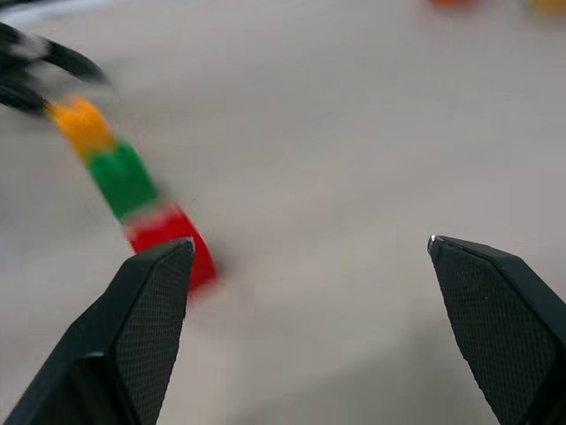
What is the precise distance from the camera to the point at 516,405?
0.215 ft

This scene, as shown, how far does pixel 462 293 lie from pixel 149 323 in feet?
0.234

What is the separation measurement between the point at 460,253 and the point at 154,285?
0.071 metres

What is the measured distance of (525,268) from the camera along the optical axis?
0.235 feet

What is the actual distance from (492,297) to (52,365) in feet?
0.272

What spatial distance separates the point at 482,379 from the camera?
7.6 cm

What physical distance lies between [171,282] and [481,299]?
70 mm

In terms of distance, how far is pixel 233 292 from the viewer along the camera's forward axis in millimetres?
179

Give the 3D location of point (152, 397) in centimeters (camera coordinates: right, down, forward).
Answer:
(-2.5, 3.7, 6.9)

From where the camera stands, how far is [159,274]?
0.244 ft

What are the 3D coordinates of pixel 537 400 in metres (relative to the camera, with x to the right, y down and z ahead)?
(0.045, 0.033, 0.061)

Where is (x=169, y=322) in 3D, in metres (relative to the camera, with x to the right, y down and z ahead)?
(-0.025, 0.026, 0.080)

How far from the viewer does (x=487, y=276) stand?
74 millimetres

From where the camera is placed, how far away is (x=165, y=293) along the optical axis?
7.8cm

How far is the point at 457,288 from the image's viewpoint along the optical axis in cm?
8.6

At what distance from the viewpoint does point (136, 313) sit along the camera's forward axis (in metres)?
0.063
